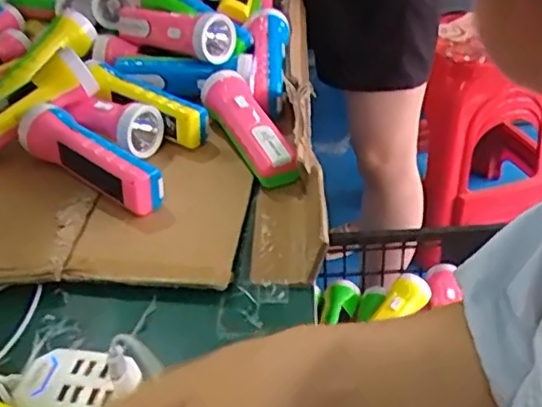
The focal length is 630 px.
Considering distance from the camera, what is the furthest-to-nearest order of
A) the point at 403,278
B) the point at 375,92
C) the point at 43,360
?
the point at 375,92 → the point at 403,278 → the point at 43,360

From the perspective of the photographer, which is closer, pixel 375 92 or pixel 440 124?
pixel 375 92

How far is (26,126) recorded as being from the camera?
2.006 ft

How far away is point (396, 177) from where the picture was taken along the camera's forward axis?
1175 millimetres

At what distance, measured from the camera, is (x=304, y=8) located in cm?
98.4

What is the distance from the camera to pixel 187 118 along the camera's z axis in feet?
2.089

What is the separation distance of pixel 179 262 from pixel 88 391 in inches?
5.40

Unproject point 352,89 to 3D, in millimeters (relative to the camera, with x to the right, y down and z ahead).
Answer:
(138, -193, 1070)

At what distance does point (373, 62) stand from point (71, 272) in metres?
0.706

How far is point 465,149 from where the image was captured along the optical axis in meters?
1.435

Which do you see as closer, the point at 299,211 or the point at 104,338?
the point at 104,338

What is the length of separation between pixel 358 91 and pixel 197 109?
1.611 feet

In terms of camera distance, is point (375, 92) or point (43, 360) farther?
point (375, 92)

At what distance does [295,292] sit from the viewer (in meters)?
0.497

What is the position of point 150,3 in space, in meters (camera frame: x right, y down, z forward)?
(-0.136, -0.226, 0.722)

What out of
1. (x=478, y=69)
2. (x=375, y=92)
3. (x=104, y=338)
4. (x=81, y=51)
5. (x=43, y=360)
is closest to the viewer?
(x=43, y=360)

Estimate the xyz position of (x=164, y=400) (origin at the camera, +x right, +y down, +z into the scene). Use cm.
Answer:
(-3.9, 7.1, 23.1)

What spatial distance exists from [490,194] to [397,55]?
62.3cm

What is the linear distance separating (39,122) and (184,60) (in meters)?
0.209

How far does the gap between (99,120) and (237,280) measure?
0.865 feet

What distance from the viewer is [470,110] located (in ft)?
4.558

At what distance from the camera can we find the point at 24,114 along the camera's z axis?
0.616 metres

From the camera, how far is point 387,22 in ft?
3.387
